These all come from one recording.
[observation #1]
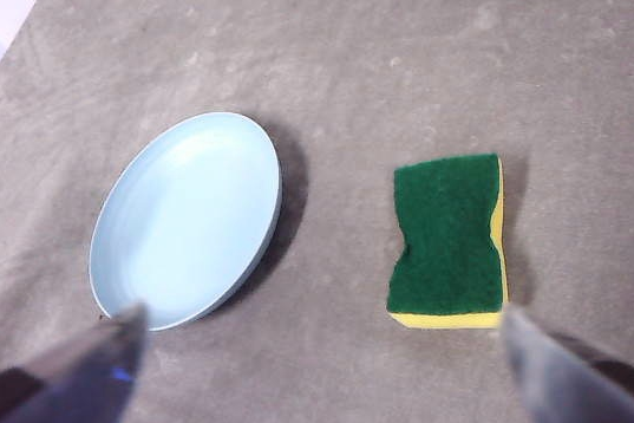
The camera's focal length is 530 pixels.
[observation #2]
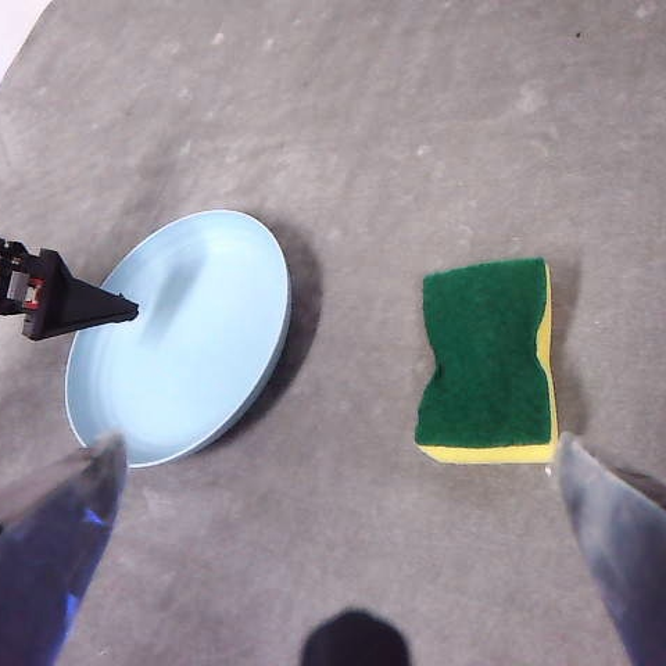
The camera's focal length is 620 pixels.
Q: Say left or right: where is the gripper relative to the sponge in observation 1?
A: left
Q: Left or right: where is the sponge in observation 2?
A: right
